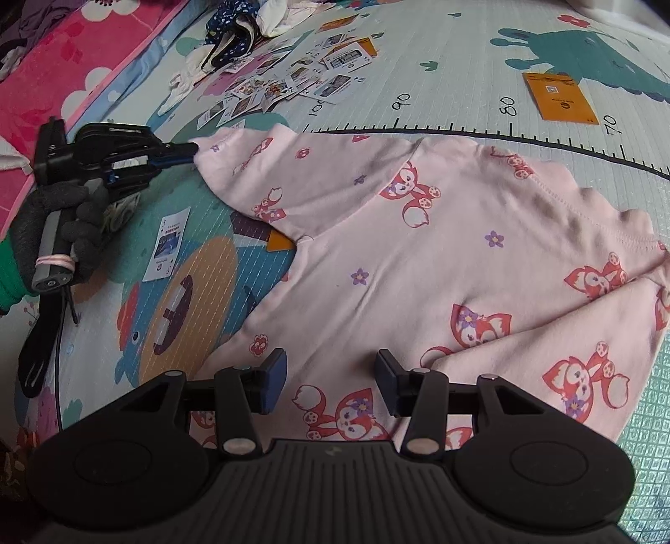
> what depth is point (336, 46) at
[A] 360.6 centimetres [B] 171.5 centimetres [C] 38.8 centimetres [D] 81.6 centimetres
C
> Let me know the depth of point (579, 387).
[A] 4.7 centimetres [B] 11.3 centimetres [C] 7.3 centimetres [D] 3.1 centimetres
B
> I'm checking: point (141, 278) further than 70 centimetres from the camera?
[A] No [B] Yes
A
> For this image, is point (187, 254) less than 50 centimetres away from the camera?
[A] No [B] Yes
B
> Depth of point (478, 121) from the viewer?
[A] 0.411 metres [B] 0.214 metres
B
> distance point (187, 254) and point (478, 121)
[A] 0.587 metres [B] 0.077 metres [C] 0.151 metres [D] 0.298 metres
D
